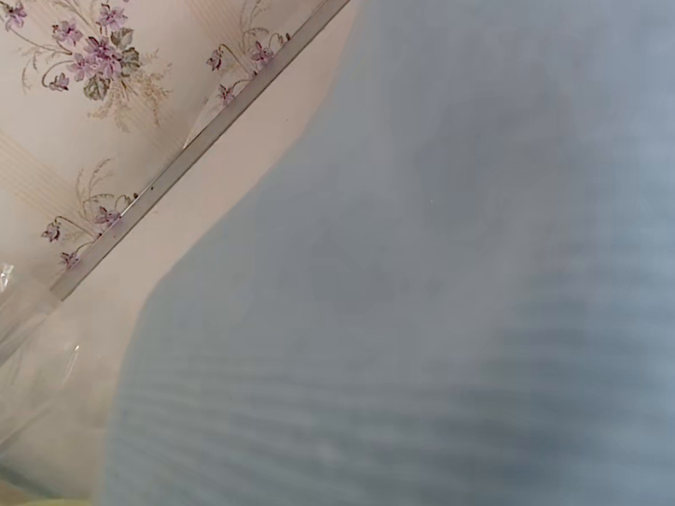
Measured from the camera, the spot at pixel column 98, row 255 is 56.2 cm away.
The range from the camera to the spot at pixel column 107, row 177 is 53.8 cm.
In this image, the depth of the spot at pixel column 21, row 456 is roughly 49.5 cm.
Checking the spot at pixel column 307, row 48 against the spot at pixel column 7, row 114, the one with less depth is the spot at pixel column 7, row 114.
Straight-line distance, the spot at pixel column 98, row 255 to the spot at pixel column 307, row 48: 28.9 cm.
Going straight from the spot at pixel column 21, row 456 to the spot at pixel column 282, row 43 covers 44.2 cm.
